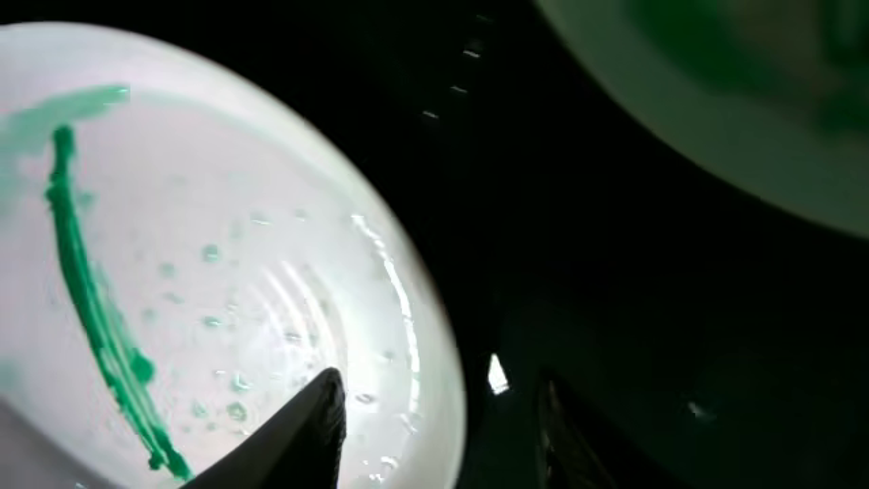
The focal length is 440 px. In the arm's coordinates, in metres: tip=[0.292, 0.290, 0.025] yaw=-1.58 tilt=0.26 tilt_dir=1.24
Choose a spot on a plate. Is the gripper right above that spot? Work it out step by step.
Plate: at (204, 245)
Where the gripper would land: (457, 334)
Error right in the image: about -0.072 m
Error up in the image: about 0.022 m
Image right, in the arm's axes = (cos(yaw), sin(yaw)) = (cos(-1.58), sin(-1.58)) = (-0.009, -1.000)
Image up, in the arm's axes = (-sin(yaw), cos(yaw)) = (1.000, -0.009)
Move = error right * image right + error up * image up = -0.072 * (-0.009, -1.000) + 0.022 * (1.000, -0.009) = (0.023, 0.072) m
Goal = tip + move = (0.292, 0.290) + (0.023, 0.072) = (0.315, 0.362) m
Length of the move = sqrt(0.023^2 + 0.072^2) = 0.076 m
Lined up (within 0.02 m)? 0.076 >= 0.02, so no
